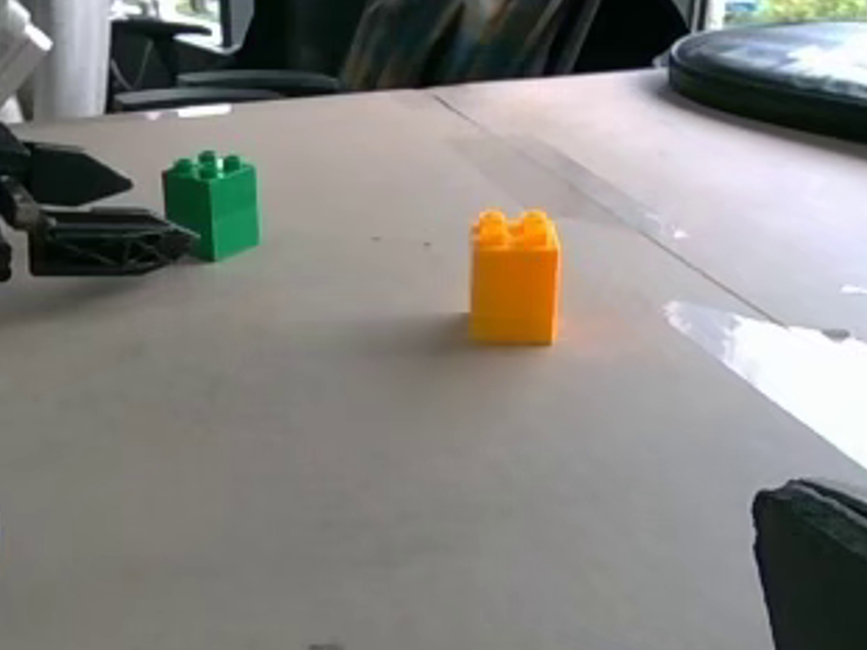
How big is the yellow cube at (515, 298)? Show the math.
Actual size ~ 4.7 cm
Opposite edges: (515, 218), (515, 344)
Size in the image = 344 - 218 = 126 px
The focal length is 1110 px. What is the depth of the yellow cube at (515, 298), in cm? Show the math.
Depth = focal length * actual size / size in the image = 1110 * 4.7 / 126 = 41.4 cm
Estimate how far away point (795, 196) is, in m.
0.556
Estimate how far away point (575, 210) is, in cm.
54.6
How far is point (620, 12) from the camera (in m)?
1.061
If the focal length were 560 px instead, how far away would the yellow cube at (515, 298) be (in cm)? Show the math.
Depth = focal length * actual size / size in the image = 560 * 4.7 / 126 = 20.9 cm
